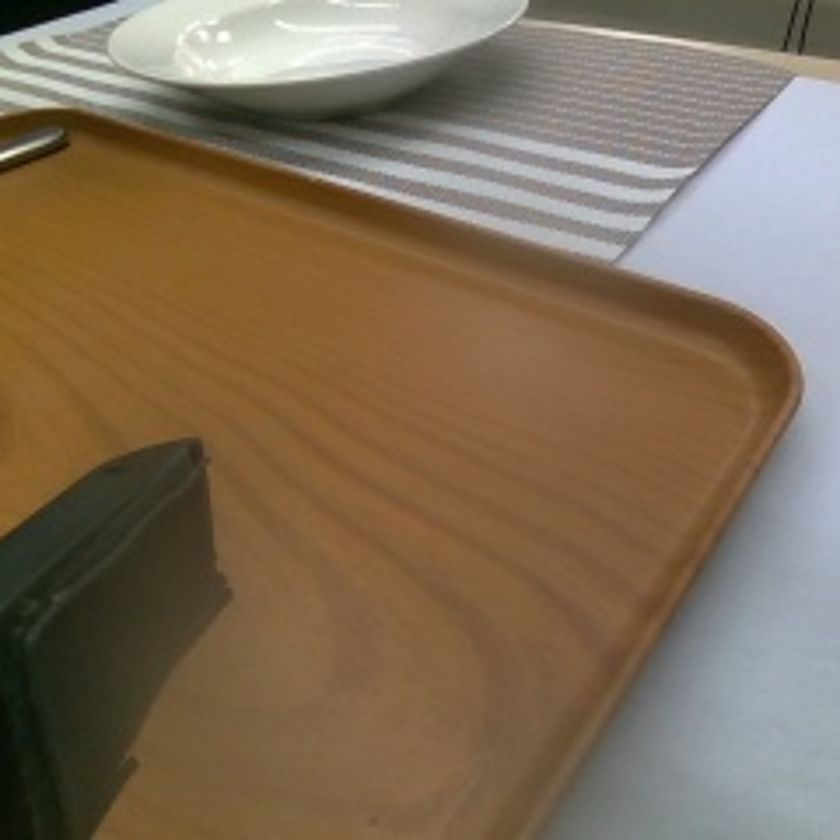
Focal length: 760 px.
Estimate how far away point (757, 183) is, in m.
0.294
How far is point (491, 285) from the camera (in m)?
0.243
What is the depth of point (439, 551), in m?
0.169
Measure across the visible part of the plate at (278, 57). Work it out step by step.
Actual size ≈ 16.0 cm
Opposite edges: (113, 59), (453, 59)
Size in pixels = 453 − 113 = 340 px
